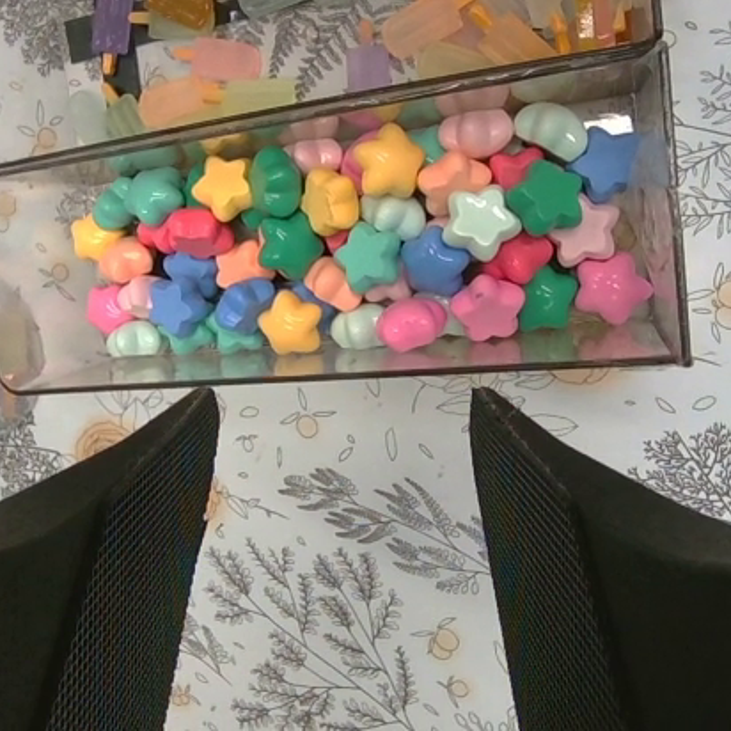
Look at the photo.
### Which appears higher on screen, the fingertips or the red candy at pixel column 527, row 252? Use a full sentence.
In the picture, the red candy at pixel column 527, row 252 appears higher than the fingertips.

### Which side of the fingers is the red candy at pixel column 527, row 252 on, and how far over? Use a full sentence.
The lateral shift required before the jaws line up with the red candy at pixel column 527, row 252 is 58 mm right.

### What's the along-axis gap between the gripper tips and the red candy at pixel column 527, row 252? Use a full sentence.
Ignoring sideways offset, the red candy at pixel column 527, row 252 is ahead of the fingertips along the gripper's pointing direction by 77 mm.

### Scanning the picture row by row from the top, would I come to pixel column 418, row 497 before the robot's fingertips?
No.

